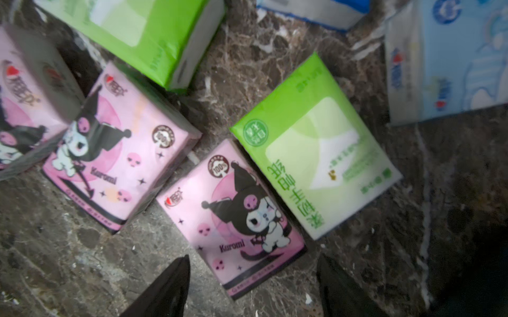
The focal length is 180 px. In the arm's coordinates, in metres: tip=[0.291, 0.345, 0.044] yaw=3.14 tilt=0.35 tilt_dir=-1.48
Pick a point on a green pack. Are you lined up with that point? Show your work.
Green pack: at (315, 145)
Where the gripper would land: (252, 260)
Error right in the picture ≈ 0.030 m
Error up in the picture ≈ 0.059 m
Picture right, in the arm's axes = (cos(yaw), sin(yaw)) = (cos(3.14), sin(3.14)) = (-1.000, 0.002)
Picture up, in the arm's axes = (-sin(yaw), cos(yaw)) = (-0.002, -1.000)
Move = error right · picture right + error up · picture up = 0.030 · (-1.000, 0.002) + 0.059 · (-0.002, -1.000) = (-0.030, -0.059) m
New position = tip + move = (0.291, 0.345) + (-0.030, -0.059) = (0.261, 0.286) m
Distance to move = √((-0.030)² + (-0.059)²) = 0.066 m
Lined up (within 0.02 m)? 0.066 ≥ 0.02, so no
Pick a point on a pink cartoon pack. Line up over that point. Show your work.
Pink cartoon pack: at (231, 220)
Where the gripper would land: (252, 260)
Error right in the picture ≈ -0.011 m
Error up in the picture ≈ 0.022 m
Picture right, in the arm's axes = (cos(yaw), sin(yaw)) = (cos(3.14), sin(3.14)) = (-1.000, 0.002)
Picture up, in the arm's axes = (-sin(yaw), cos(yaw)) = (-0.002, -1.000)
Move = error right · picture right + error up · picture up = -0.011 · (-1.000, 0.002) + 0.022 · (-0.002, -1.000) = (0.011, -0.022) m
New position = tip + move = (0.291, 0.345) + (0.011, -0.022) = (0.302, 0.323) m
Distance to move = √(0.011² + (-0.022)²) = 0.025 m
Lined up to begin with (within 0.02 m)? 0.025 ≥ 0.02, so no
